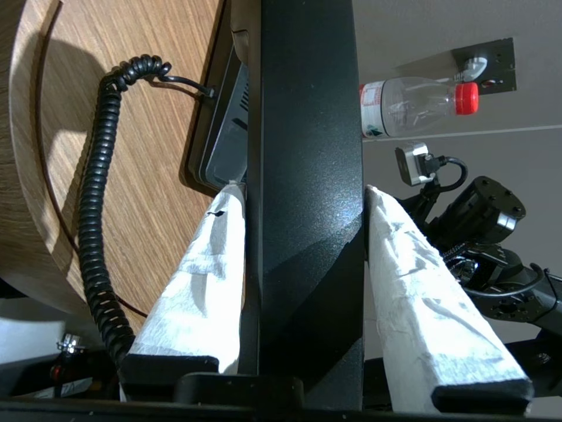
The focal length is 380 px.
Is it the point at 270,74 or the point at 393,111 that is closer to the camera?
the point at 270,74

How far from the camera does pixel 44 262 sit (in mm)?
257

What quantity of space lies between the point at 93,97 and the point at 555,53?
756 mm

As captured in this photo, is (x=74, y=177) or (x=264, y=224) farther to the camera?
(x=74, y=177)

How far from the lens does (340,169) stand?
99mm

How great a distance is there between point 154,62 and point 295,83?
0.24 meters

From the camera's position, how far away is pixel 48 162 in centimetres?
24.7

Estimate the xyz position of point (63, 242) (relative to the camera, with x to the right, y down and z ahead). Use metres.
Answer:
(-0.148, 0.021, 0.254)

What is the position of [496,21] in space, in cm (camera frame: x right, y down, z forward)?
(33.2, -29.2, 60.0)

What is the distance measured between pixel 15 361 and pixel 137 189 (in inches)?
16.03

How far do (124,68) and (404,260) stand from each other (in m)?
0.28

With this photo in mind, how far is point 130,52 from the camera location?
0.988ft

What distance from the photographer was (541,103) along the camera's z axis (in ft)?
2.78

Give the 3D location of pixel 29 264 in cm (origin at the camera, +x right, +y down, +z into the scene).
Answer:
(-18.3, 3.9, 27.0)

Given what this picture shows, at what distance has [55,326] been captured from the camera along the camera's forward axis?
0.57 m

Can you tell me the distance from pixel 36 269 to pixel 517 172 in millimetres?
976

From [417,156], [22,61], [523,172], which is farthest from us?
[523,172]

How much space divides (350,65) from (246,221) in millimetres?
52

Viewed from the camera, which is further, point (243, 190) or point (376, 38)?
point (376, 38)

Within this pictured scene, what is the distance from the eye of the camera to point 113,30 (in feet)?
0.95

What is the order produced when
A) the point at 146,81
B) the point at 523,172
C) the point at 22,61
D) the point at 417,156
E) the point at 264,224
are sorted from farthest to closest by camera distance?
the point at 523,172 > the point at 417,156 > the point at 146,81 > the point at 22,61 > the point at 264,224

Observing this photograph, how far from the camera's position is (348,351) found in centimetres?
9.5

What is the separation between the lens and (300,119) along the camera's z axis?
10.0cm
